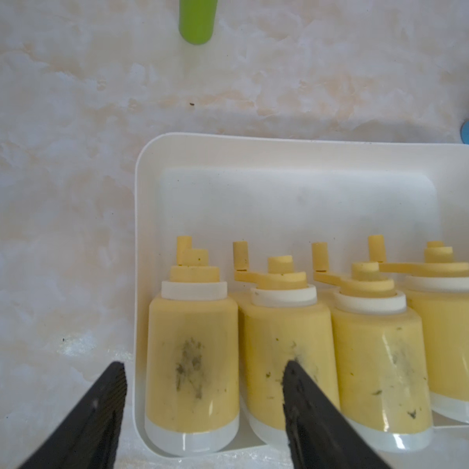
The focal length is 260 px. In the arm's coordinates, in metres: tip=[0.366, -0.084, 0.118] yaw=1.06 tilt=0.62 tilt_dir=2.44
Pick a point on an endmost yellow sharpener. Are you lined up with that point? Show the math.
Endmost yellow sharpener: at (192, 349)
Spot straight below the gripper: (200, 358)
Offset right in the picture ~ -0.003 m
Offset up in the picture ~ 0.004 m
Picture right, in the arm's axes = (cos(yaw), sin(yaw)) = (cos(1.06), sin(1.06)) = (0.489, 0.872)
Picture up, in the arm's axes = (-sin(yaw), cos(yaw)) = (-0.872, 0.489)
Move = offset right * picture right + offset up * picture up = -0.003 * (0.489, 0.872) + 0.004 * (-0.872, 0.489) = (-0.005, -0.001) m
Goal = tip + move = (0.366, -0.084) + (-0.005, -0.001) = (0.361, -0.085) m
Distance to move = sqrt((-0.005)**2 + (-0.001)**2) = 0.005 m
Lined up (within 0.02 m)? 0.005 < 0.02, so yes
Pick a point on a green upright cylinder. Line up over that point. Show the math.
Green upright cylinder: at (197, 20)
Spot straight below the gripper: (200, 358)
Offset right in the picture ~ 0.005 m
Offset up in the picture ~ 0.216 m
Picture right, in the arm's axes = (cos(yaw), sin(yaw)) = (cos(1.06), sin(1.06)) = (0.489, 0.872)
Picture up, in the arm's axes = (-sin(yaw), cos(yaw)) = (-0.872, 0.489)
Move = offset right * picture right + offset up * picture up = 0.005 * (0.489, 0.872) + 0.216 * (-0.872, 0.489) = (-0.186, 0.110) m
Goal = tip + move = (0.366, -0.084) + (-0.186, 0.110) = (0.180, 0.026) m
Distance to move = sqrt((-0.186)**2 + 0.110**2) = 0.216 m
Lined up already (within 0.02 m)? 0.216 >= 0.02, so no
